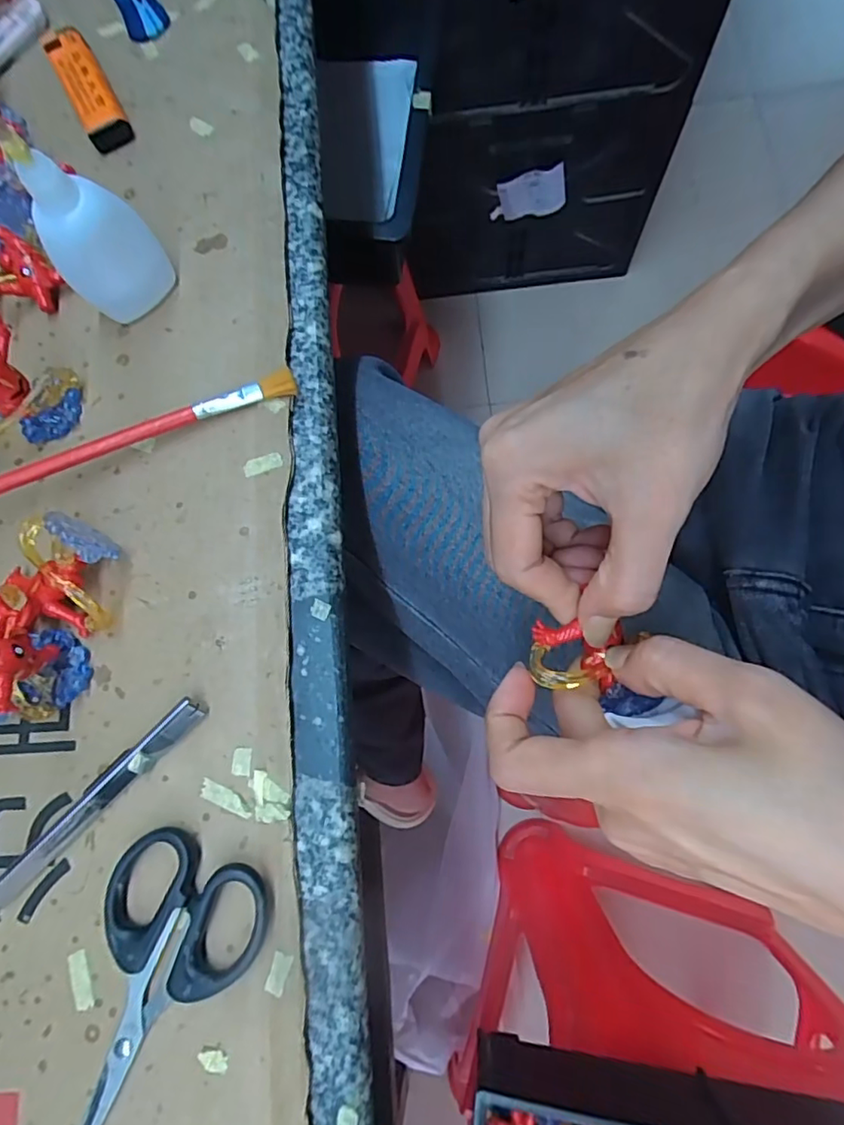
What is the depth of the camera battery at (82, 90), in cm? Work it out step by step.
Edges: (56, 29), (117, 150)
Real size ≈ 7.5 cm
Size in the image = sqrt((117 - 56)^2 + (150 - 29)^2) = 136 px
Focal length ≈ 580 px
Distance = focal length * real size / size in the image = 580 * 7.5 / 136 = 32.0 cm
